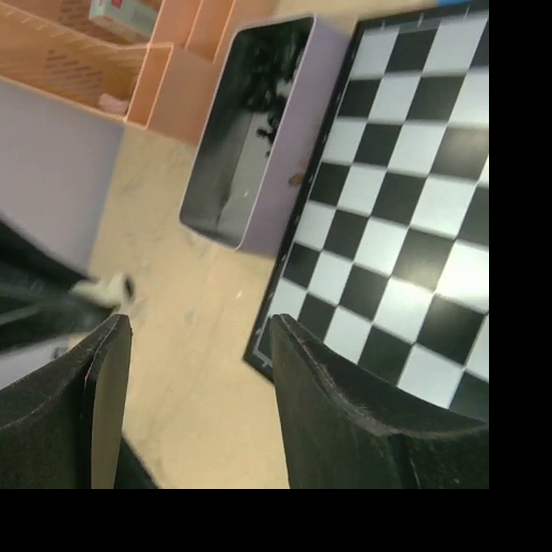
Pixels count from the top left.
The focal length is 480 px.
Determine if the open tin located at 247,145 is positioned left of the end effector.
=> Nope
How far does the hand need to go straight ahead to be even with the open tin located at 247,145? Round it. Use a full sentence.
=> The open tin located at 247,145 lies ahead of the gripper tips, along the gripper axis, by 12 inches.
